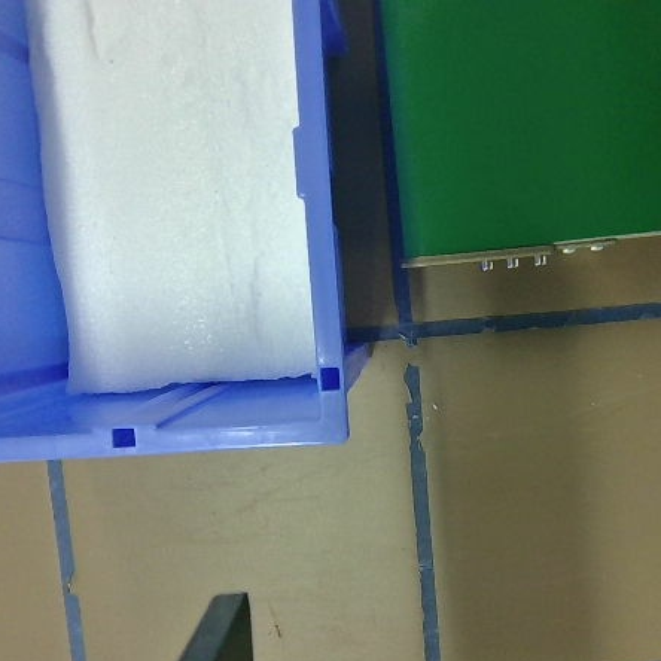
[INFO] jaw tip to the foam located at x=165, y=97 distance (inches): 13.8
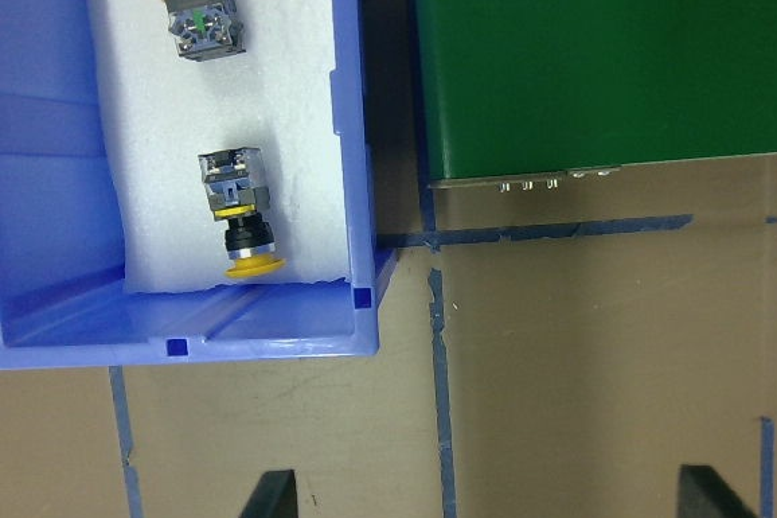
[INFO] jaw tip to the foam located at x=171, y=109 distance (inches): 13.3
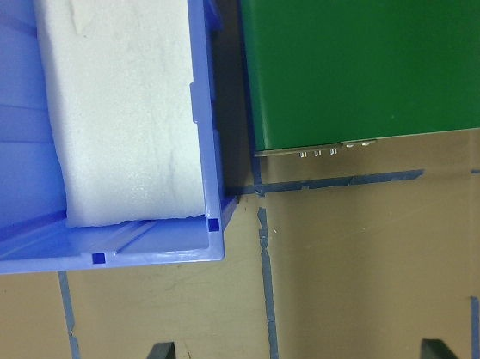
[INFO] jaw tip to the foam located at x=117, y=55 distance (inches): 14.0
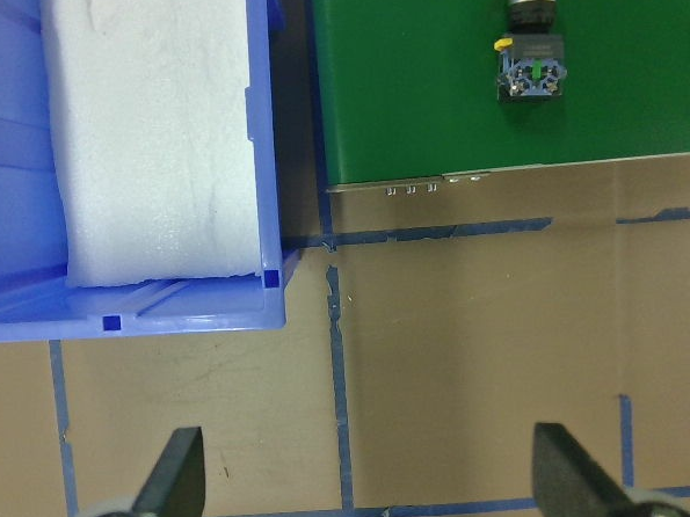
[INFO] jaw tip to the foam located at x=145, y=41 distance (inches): 14.0
